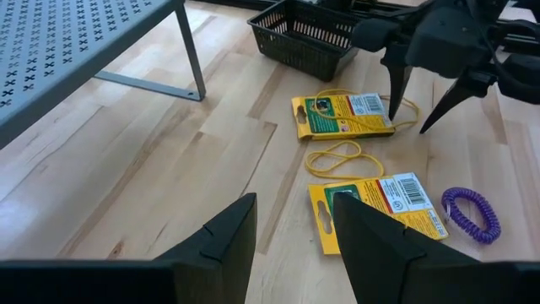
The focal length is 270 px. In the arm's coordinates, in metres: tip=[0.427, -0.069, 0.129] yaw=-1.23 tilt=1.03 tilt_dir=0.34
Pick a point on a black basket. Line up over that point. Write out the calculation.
Black basket: pixel (302, 32)
Going straight down, the gripper lands at: (283, 288)
Gap right in the image ≈ 0.039 m
Gap up in the image ≈ 0.396 m
Image right, in the arm's axes = (cos(yaw), sin(yaw)) = (cos(-1.23), sin(-1.23)) = (0.334, -0.942)
Image up, in the arm's axes = (-sin(yaw), cos(yaw)) = (0.942, 0.334)
Move = gap right × image right + gap up × image up = 0.039 × (0.334, -0.942) + 0.396 × (0.942, 0.334) = (0.386, 0.096) m
New position = tip + move = (0.427, -0.069) + (0.386, 0.096) = (0.813, 0.027) m
Distance to move = √(0.386² + 0.096²) = 0.398 m
Lined up before the move (within 0.02 m)? 0.398 ≥ 0.02, so no
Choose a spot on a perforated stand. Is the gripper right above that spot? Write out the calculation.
Perforated stand: pixel (64, 36)
Going straight down, the gripper lands at: (283, 288)
Gap right in the image ≈ -0.174 m
Gap up in the image ≈ 0.150 m
Image right, in the arm's axes = (cos(yaw), sin(yaw)) = (cos(-1.23), sin(-1.23)) = (0.334, -0.942)
Image up, in the arm's axes = (-sin(yaw), cos(yaw)) = (0.942, 0.334)
Move = gap right × image right + gap up × image up = -0.174 × (0.334, -0.942) + 0.150 × (0.942, 0.334) = (0.083, 0.214) m
New position = tip + move = (0.427, -0.069) + (0.083, 0.214) = (0.510, 0.145) m
Distance to move = √(0.083² + 0.214²) = 0.230 m
Lined up (within 0.02 m)? 0.230 ≥ 0.02, so no
